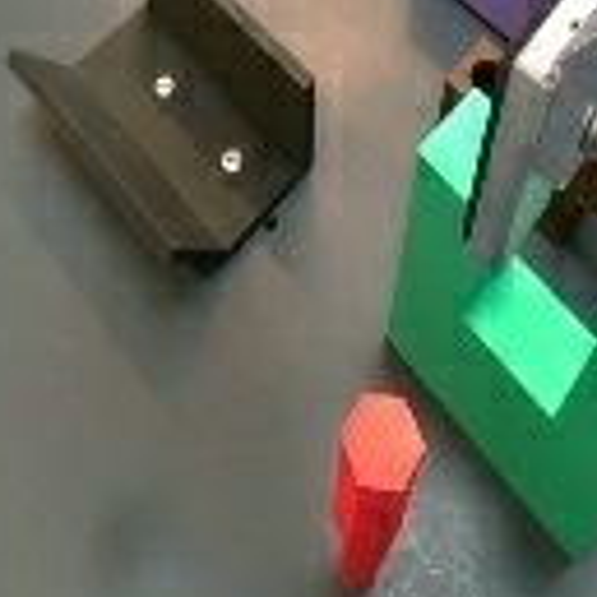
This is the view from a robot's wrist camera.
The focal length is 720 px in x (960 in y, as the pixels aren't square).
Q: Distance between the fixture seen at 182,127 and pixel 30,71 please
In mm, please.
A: Straight line: 73 millimetres.
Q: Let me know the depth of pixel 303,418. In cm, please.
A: 30.4 centimetres.
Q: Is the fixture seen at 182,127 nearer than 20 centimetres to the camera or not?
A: No.
